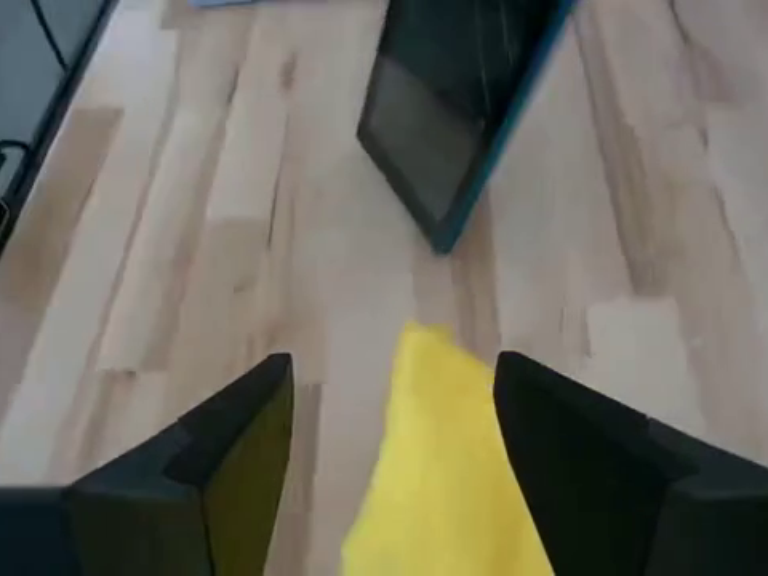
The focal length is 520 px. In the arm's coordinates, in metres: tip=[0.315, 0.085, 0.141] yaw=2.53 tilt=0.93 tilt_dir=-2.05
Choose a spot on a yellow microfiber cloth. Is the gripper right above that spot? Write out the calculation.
Yellow microfiber cloth: pixel (444, 525)
Going straight down, the gripper lands at: (426, 499)
Error right in the picture ~ 0.006 m
Error up in the picture ~ -0.010 m
Picture right, in the arm's axes = (cos(yaw), sin(yaw)) = (cos(2.53), sin(2.53)) = (-0.819, 0.574)
Picture up, in the arm's axes = (-sin(yaw), cos(yaw)) = (-0.574, -0.819)
Move = error right * picture right + error up * picture up = 0.006 * (-0.819, 0.574) + (-0.010) * (-0.574, -0.819) = (0.001, 0.012) m
New position = tip + move = (0.315, 0.085) + (0.001, 0.012) = (0.316, 0.097) m
Distance to move = sqrt(0.001**2 + 0.012**2) = 0.012 m
Lined up (within 0.02 m)? 0.012 < 0.02, so yes
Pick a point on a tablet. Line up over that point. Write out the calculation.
Tablet: pixel (466, 48)
Going straight down, the gripper lands at: (426, 499)
Error right in the picture ~ 0.033 m
Error up in the picture ~ 0.167 m
Picture right, in the arm's axes = (cos(yaw), sin(yaw)) = (cos(2.53), sin(2.53)) = (-0.819, 0.574)
Picture up, in the arm's axes = (-sin(yaw), cos(yaw)) = (-0.574, -0.819)
Move = error right * picture right + error up * picture up = 0.033 * (-0.819, 0.574) + 0.167 * (-0.574, -0.819) = (-0.123, -0.118) m
New position = tip + move = (0.315, 0.085) + (-0.123, -0.118) = (0.192, -0.033) m
Distance to move = sqrt((-0.123)**2 + (-0.118)**2) = 0.170 m
Lined up before the move (within 0.02 m)? 0.170 >= 0.02, so no
